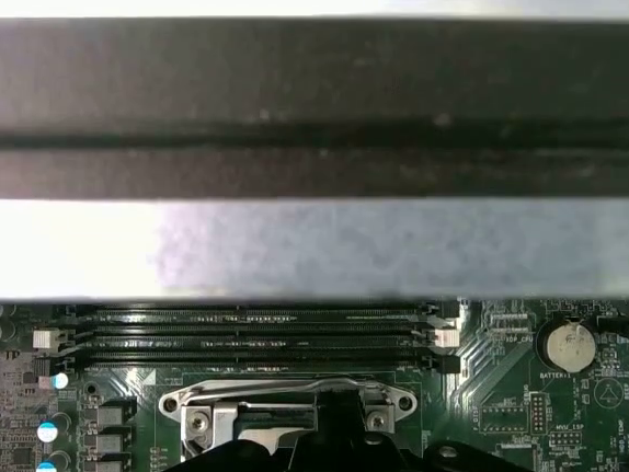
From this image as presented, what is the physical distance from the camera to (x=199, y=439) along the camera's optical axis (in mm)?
168

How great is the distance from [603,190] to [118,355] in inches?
7.09

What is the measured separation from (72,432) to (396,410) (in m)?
0.129

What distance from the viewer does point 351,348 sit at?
0.569ft

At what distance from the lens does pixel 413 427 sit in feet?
0.572

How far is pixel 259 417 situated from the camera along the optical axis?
0.168m

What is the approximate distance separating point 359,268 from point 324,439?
0.321 feet

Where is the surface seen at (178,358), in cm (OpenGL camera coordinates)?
(-5.5, -4.9, -17.2)

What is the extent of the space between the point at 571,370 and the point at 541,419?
0.024 meters

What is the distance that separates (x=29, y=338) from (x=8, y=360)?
0.039 feet

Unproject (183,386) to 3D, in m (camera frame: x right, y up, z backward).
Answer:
(-0.052, -0.060, -0.172)

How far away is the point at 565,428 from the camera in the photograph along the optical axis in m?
0.176

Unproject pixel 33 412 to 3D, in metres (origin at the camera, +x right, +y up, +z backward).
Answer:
(-0.112, -0.070, -0.170)

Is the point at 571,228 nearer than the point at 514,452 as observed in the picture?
Yes

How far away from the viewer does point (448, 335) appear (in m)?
0.160

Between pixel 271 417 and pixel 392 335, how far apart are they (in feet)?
0.189

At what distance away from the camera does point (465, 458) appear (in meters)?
0.104

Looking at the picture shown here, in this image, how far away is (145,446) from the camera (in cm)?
17.0

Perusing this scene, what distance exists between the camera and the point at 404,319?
17.4 centimetres

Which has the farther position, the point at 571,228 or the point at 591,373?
the point at 591,373

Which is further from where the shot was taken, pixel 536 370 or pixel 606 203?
pixel 536 370
